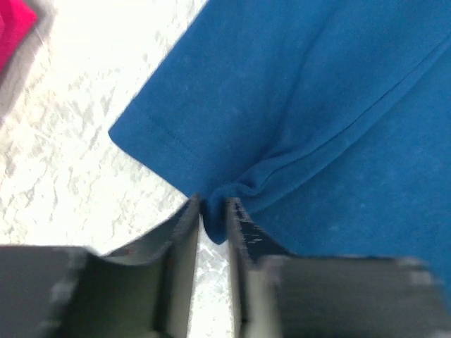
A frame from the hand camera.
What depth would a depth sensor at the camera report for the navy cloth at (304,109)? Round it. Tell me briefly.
That's 6 inches.
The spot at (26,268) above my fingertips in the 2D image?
No.
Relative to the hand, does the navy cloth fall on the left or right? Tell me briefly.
Right!
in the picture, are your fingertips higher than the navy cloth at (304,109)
No.
